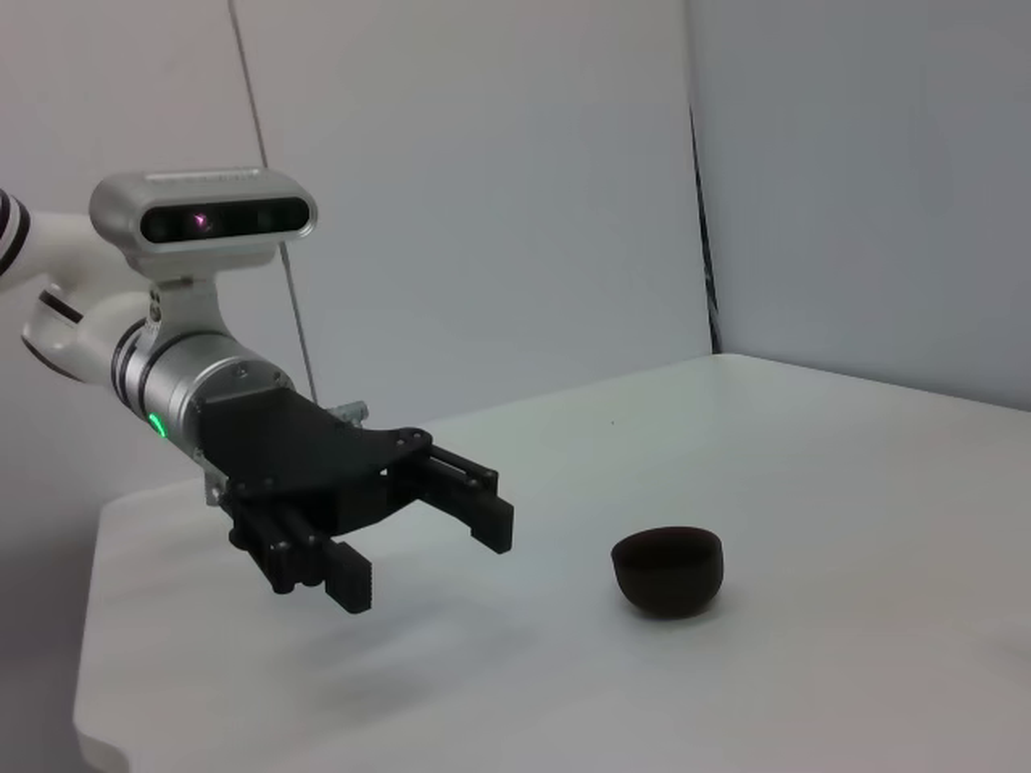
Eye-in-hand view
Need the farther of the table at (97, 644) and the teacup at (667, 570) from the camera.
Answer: The table.
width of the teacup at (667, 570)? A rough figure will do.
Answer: 5 cm.
